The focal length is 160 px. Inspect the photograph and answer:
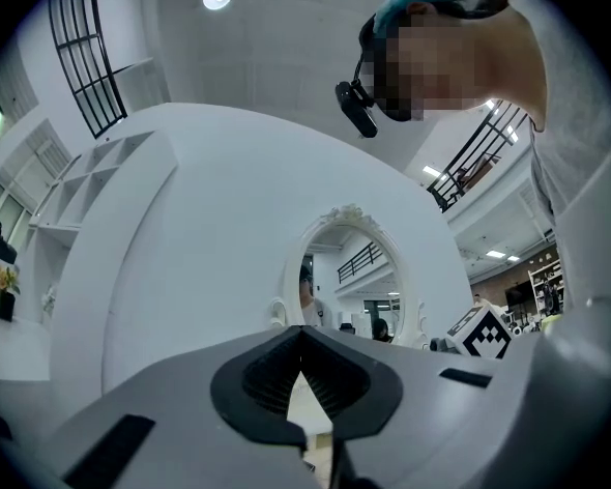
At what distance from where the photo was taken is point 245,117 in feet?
3.699

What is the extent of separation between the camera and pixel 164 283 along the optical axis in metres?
0.439

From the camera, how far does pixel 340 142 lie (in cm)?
113.0

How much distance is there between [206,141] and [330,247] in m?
1.102

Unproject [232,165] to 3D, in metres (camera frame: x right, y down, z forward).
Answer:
(-0.408, -0.452, 0.779)

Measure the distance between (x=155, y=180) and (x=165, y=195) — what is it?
9.8 cm

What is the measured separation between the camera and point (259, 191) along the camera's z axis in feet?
2.347

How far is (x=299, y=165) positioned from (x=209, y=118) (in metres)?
1.092

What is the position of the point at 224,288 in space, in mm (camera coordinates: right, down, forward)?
(-277, 151, 483)

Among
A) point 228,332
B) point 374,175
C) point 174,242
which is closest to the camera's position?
point 228,332

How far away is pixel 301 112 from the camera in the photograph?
10.936 ft

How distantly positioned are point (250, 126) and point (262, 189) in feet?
2.540

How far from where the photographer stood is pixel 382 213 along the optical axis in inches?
31.36

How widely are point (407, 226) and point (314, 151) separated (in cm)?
75.2

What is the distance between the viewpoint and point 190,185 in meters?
0.660

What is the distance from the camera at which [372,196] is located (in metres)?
0.852

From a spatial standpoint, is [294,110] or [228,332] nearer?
[228,332]

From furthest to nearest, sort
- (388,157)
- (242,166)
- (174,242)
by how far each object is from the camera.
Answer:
1. (388,157)
2. (242,166)
3. (174,242)

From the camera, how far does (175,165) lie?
697 millimetres

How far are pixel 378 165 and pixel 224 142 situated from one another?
1134 mm

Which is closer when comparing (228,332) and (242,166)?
(228,332)

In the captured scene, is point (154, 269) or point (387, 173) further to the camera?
point (387, 173)

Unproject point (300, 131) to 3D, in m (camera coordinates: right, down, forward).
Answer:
(-0.028, -0.925, 1.116)
